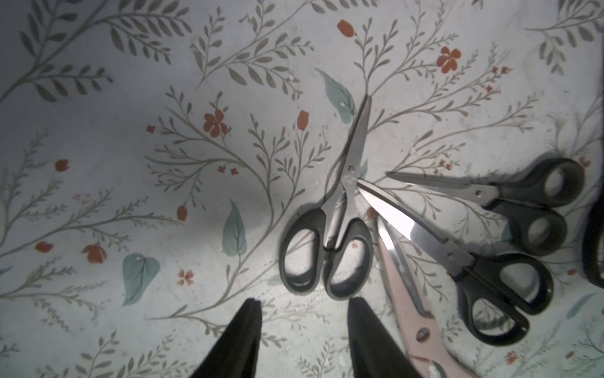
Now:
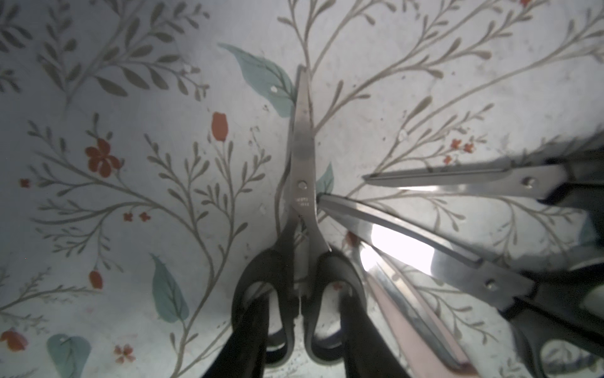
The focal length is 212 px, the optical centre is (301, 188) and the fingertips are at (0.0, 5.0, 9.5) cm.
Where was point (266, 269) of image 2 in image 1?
[312, 222]
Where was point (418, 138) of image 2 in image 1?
[421, 154]
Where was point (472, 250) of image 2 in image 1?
[442, 233]
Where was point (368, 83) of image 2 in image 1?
[398, 114]
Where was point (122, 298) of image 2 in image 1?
[197, 231]
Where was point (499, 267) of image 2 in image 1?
[456, 245]
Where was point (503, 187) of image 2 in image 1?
[464, 194]
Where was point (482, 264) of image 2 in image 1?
[447, 241]
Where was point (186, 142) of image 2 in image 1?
[277, 125]
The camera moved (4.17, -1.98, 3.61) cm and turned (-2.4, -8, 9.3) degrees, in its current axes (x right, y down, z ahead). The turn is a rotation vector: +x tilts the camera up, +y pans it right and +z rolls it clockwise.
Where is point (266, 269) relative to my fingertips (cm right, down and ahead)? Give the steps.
In image 1: (312, 222)
Lens distortion: small
Corrected for the turn = (312, 222) rotated by (2.4, 8, -9.3) degrees = (347, 209)
Shift in x = 347 - 266 = 81 px
Pixels from centre = 347 - 301 = 46 px
Depth = (focal length * move right - pixels from centre * move ahead) / shift = (212 * 4.17 - 46 * 3.61) / 81 = (884.04 - 166.06) / 81 = 717.98 / 81 = 8.9 cm
Right of the camera: about -1.5 cm
Down from the camera: about 3.2 cm
From the fingertips = (right, down, depth) - fingertips = (-1.5, 3.2, 8.9) - (0.0, 5.0, 9.5) = (-1.5, -1.8, -0.6) cm
If I closed now, would that point be between the fingertips? no
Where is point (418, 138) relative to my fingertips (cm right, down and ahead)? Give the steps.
In image 1: (421, 154)
Lens distortion: small
Corrected for the turn = (421, 154) rotated by (2.4, 8, -9.3) degrees = (456, 118)
Shift in x = 456 - 418 = 38 px
Pixels from centre = 456 - 301 = 155 px
Depth = (focal length * move right - pixels from centre * move ahead) / shift = (212 * 4.17 - 155 * 3.61) / 38 = (884.04 - 559.55) / 38 = 324.49 / 38 = 8.5 cm
Right of the camera = (x - centre x) * depth / focal length = (418 - 301) * 8.5 / 212 = 4.7 cm
Down from the camera = (y - centre y) * depth / focal length = (138 - 188) * 8.5 / 212 = -2.0 cm
From the fingertips = (right, down, depth) - fingertips = (4.7, -2.0, 8.5) - (0.0, 5.0, 9.5) = (4.7, -7.0, -1.0) cm
If I closed now, would that point be between the fingertips? no
